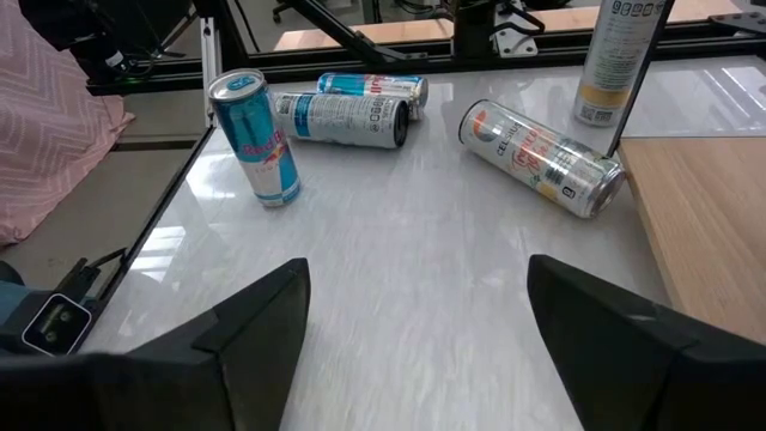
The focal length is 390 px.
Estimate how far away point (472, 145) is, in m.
0.408
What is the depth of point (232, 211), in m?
0.428
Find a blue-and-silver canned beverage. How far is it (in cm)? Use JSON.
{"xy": [408, 87], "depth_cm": 44.9}
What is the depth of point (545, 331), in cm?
9.7
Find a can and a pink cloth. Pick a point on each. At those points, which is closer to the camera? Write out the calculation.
Can: pixel (572, 175), depth: about 33.4 cm
Pink cloth: pixel (62, 125), depth: about 185.2 cm
Depths: 33.4 < 185.2
Closer to the camera: can
